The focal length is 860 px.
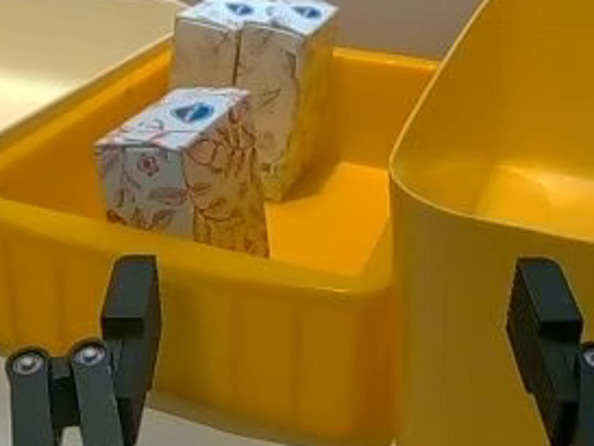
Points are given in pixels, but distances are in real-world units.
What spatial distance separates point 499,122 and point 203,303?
261 mm

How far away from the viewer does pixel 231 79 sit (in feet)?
1.453

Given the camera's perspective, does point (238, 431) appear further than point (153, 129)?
Yes

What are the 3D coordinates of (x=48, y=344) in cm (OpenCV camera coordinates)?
(-10.0, 4.8, 35.1)

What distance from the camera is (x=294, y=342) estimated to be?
0.305m

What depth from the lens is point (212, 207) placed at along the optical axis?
1.050ft

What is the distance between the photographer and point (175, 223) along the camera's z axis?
30.7 cm

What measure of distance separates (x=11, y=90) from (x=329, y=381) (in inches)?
15.60

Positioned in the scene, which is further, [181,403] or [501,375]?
[181,403]

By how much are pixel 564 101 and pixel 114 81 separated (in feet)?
0.845

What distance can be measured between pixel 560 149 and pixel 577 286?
0.302 m

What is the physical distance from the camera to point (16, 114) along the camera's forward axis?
576 mm

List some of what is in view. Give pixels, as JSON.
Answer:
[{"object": "tray", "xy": [172, 307]}]

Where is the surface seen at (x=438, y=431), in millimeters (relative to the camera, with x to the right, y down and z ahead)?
(44, 65, 278)

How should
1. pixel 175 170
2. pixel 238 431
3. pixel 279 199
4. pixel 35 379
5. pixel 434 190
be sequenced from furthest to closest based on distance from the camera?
pixel 279 199, pixel 434 190, pixel 238 431, pixel 175 170, pixel 35 379

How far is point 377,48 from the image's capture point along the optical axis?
20.79 inches

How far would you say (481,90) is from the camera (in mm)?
449

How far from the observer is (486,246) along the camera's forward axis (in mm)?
231
